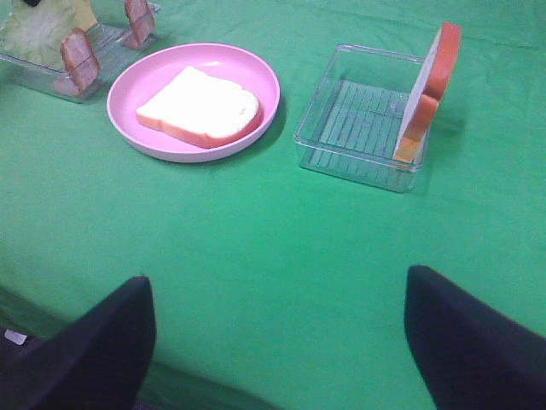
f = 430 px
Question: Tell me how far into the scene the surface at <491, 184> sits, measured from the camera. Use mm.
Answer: About 460 millimeters.

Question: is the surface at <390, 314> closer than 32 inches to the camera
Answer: Yes.

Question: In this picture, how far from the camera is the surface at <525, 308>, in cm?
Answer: About 36.9 centimeters.

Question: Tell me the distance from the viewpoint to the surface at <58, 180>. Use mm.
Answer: About 464 millimeters.

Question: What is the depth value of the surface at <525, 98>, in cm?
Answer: About 55.2 centimeters.

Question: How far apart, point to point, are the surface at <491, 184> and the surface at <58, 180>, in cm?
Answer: About 46.5 centimeters.

